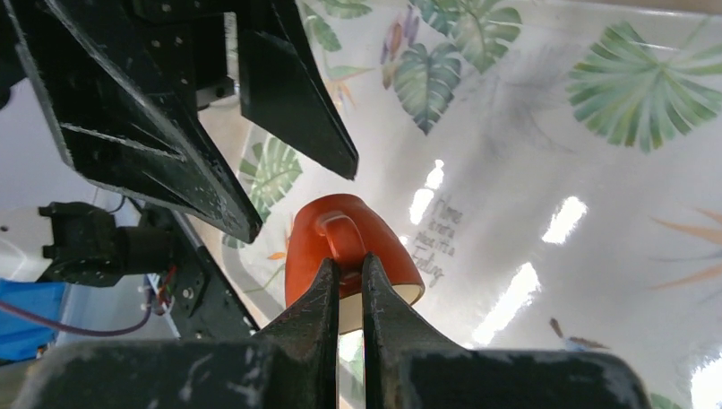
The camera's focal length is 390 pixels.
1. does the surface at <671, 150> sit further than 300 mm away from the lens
Nope.
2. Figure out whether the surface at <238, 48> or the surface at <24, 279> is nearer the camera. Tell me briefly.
The surface at <238, 48>, I think.
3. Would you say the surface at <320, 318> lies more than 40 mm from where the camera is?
Yep.
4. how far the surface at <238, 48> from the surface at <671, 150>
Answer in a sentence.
The distance is about 219 mm.
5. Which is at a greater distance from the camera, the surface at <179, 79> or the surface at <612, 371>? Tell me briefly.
The surface at <179, 79>.
